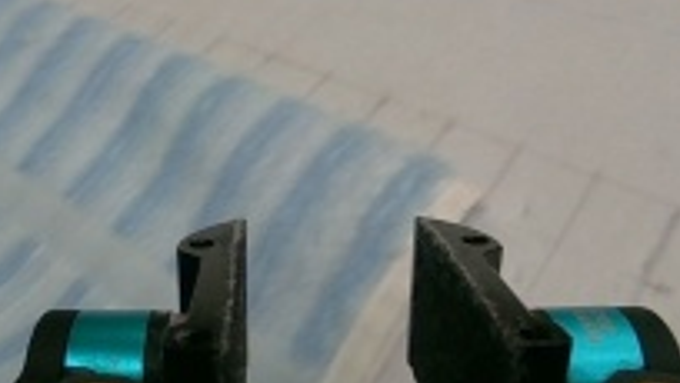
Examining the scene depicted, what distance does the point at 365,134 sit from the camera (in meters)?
0.194

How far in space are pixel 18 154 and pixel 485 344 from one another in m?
0.161

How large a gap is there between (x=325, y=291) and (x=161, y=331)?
0.090m

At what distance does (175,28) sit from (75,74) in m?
0.036

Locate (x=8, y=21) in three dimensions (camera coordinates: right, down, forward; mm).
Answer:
(-110, -57, 234)

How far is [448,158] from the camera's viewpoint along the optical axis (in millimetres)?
192

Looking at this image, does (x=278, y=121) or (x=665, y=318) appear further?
(x=278, y=121)

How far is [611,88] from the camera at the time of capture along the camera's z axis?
0.207 m

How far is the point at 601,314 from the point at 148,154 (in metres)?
0.141

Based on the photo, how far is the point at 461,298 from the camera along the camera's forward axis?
87mm

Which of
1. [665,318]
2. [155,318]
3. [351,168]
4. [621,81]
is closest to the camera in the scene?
[155,318]

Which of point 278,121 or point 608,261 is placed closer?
point 608,261

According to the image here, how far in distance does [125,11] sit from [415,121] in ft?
0.354

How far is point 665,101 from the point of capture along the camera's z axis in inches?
7.99

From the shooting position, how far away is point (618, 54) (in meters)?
0.215

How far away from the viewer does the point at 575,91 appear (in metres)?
0.206

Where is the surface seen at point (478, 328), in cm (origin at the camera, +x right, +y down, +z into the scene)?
(1.5, 1.5, 8.3)

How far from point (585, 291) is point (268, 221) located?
7.4 centimetres

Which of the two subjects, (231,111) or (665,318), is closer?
(665,318)

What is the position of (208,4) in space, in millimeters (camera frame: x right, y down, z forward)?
(-44, -61, 241)

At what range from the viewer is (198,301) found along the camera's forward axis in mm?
78

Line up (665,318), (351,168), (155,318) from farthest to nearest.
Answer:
(351,168) → (665,318) → (155,318)

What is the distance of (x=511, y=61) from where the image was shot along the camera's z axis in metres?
0.215
